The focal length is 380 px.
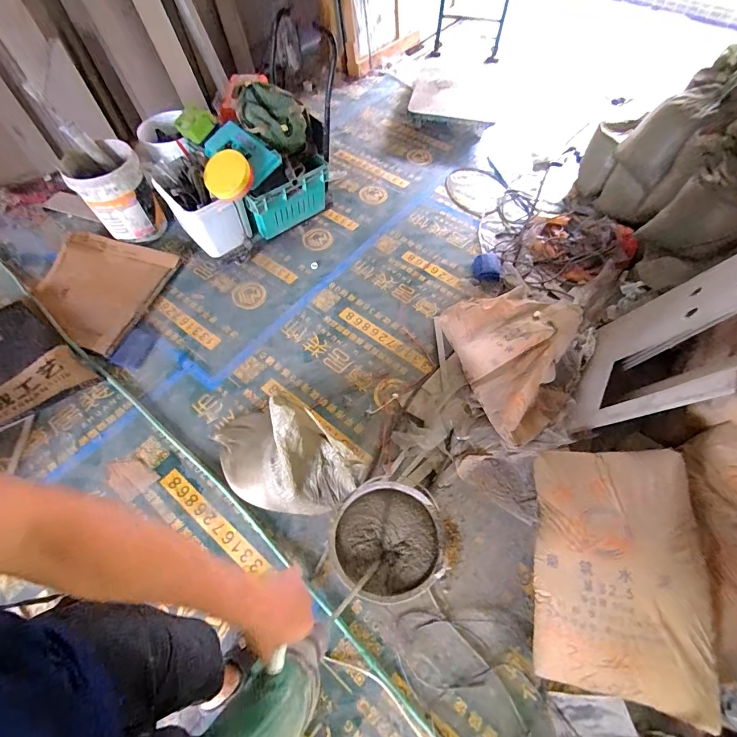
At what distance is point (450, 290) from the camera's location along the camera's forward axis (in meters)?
1.84

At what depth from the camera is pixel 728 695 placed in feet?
3.26

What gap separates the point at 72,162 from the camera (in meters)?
1.72

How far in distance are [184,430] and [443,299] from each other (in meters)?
1.26

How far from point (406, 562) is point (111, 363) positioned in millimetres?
1374

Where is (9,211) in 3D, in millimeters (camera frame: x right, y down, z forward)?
(-1872, -822, 1974)

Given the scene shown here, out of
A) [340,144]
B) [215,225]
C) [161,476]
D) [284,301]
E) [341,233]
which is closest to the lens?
[161,476]

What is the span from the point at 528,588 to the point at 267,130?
1.99 meters

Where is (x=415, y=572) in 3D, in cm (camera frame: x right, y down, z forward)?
(12.9, 55.7, 103.5)

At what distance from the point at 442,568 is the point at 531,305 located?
3.229 ft

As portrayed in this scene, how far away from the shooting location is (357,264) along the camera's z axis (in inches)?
76.15

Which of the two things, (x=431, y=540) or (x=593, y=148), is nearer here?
(x=431, y=540)

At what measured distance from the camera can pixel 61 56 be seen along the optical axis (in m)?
1.85

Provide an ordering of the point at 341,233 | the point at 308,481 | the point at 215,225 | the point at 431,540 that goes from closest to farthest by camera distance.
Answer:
the point at 431,540 → the point at 308,481 → the point at 215,225 → the point at 341,233

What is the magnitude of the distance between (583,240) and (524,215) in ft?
1.15

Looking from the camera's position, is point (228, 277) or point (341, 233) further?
point (341, 233)

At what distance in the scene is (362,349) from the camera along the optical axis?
1658mm

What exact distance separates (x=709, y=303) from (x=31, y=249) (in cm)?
303.1

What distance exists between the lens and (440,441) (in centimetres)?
141.9

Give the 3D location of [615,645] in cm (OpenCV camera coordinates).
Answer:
(61.0, 68.4, 93.5)

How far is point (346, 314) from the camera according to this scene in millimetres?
1763

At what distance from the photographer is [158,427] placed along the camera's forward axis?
143.6 cm

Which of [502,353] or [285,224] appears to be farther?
[285,224]
